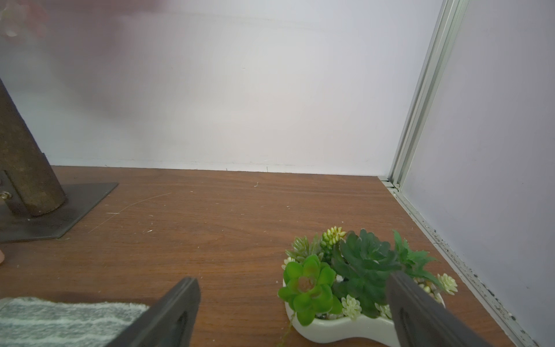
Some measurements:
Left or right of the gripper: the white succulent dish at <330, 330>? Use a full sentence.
Relative to the end effector, the white succulent dish at <330, 330> falls on the right.
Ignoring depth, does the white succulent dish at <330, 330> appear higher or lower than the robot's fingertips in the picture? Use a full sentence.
In the picture, the white succulent dish at <330, 330> appears lower than the robot's fingertips.
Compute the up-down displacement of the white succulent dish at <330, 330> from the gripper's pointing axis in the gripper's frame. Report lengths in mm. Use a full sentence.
The up/down move of the end effector in its own frame that lines it up with the white succulent dish at <330, 330> is 101 mm down.
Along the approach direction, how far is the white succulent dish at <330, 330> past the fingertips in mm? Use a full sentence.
Projected onto the approach axis, the distance from the fingertips to the white succulent dish at <330, 330> comes to 33 mm.
